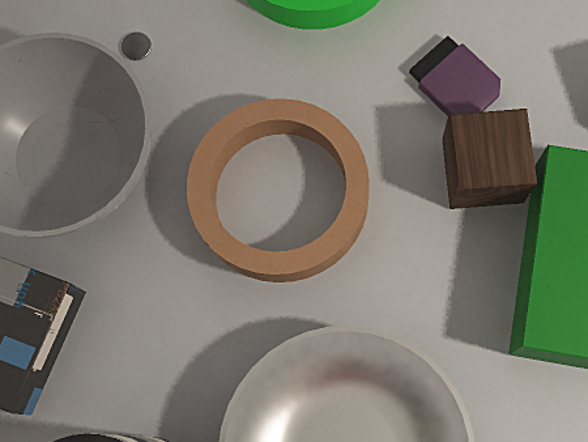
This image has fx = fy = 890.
- straight-line distance the plug located at (456, 79) to pixel (349, 262): 5 inches
- the plug located at (456, 79) distance to camera: 20 inches
- direct distance pixel (212, 226)–pixel (584, 339): 8 inches
- d(pixel (495, 243), pixel (472, 75)): 4 inches
- camera-to-pixel (472, 75) distance: 20 inches
